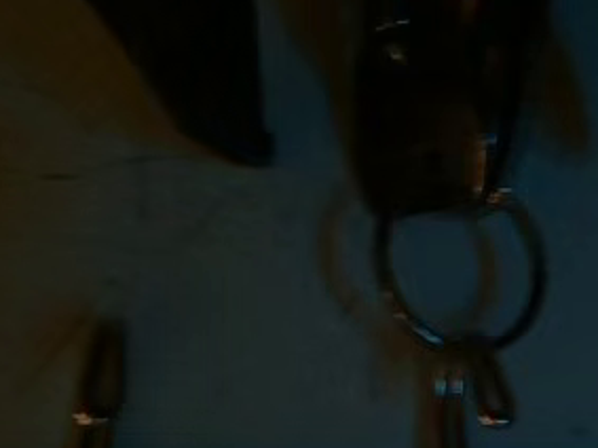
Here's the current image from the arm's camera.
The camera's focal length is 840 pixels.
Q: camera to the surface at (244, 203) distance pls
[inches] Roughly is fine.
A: 4 inches.
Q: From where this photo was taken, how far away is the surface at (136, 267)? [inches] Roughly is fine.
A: 4 inches.
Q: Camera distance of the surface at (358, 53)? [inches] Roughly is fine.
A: 4 inches.
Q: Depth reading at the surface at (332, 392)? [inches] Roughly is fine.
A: 4 inches.
